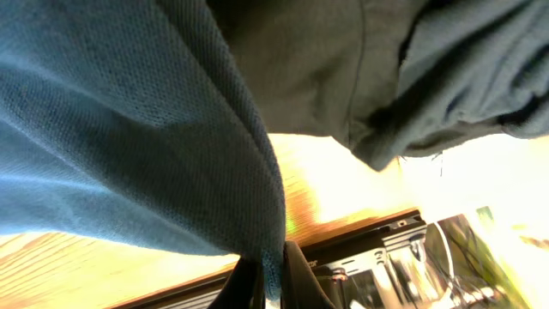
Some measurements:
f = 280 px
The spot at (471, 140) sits 7.6 in from the camera.
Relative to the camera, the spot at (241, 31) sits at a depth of 4.4 in.
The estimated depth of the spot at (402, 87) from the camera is 5.6 in.
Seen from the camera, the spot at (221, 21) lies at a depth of 4.3 in.
